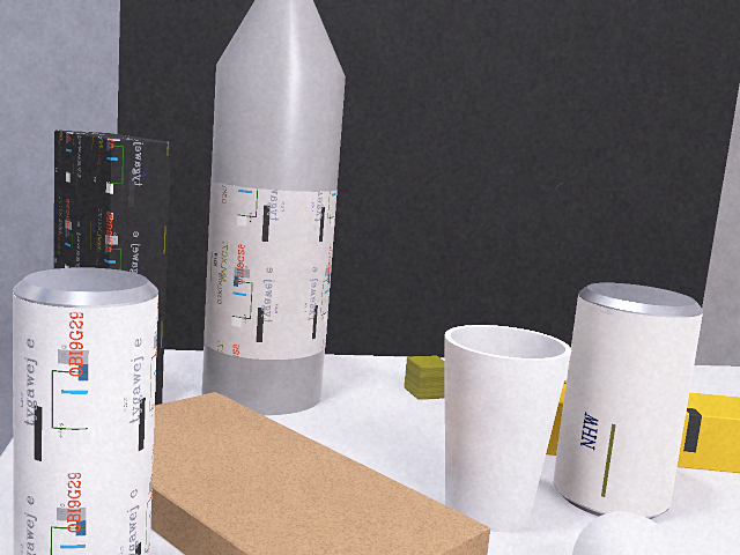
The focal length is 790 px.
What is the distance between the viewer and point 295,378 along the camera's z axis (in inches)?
21.44

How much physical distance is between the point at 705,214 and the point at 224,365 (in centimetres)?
80.2

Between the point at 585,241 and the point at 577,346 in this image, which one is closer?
the point at 577,346

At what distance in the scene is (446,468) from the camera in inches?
16.61

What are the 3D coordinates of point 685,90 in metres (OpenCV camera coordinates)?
(0.420, -0.249, 1.048)

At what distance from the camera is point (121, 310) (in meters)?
0.288

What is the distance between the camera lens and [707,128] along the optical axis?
1064mm

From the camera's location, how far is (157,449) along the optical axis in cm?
41.9

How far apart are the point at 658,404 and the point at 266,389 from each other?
254 mm

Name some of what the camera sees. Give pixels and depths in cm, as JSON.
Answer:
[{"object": "cup", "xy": [498, 419], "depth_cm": 39.1}, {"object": "can", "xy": [626, 398], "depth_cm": 41.6}, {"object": "block", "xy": [426, 377], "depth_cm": 59.6}]

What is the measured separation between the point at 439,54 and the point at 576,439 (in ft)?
2.160

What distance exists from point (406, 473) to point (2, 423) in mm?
2420

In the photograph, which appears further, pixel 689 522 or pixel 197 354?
pixel 197 354

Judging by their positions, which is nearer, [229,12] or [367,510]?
[367,510]

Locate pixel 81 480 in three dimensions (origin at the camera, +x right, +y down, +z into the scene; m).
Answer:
(-0.108, 0.076, 0.293)

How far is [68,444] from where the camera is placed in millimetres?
290

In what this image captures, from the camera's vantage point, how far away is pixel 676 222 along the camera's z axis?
1084 millimetres

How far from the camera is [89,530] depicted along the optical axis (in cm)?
29.8
